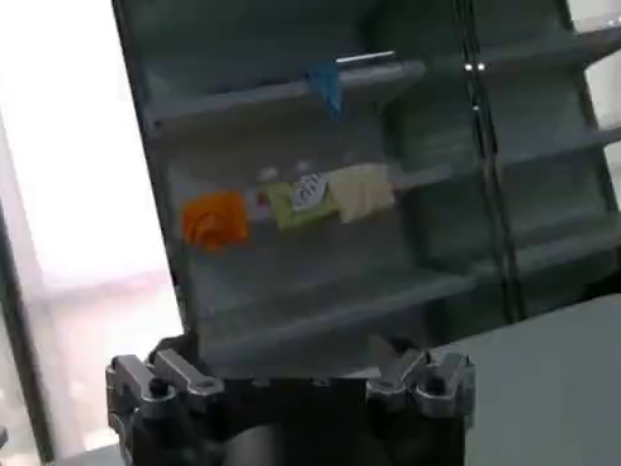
Determine whether the fabric seen at (300, 199) is narrower than 0.3 m. Reply YES or NO.

YES

Need depth of the fabric seen at (300, 199) from the camera. [metres]

~1.22 m

Figure out the length of the fabric seen at (300, 199). [metres]

~0.18 m

Work out how far the cloth seen at (360, 185) is from the camera's viewpoint. [metres]

~1.26 m

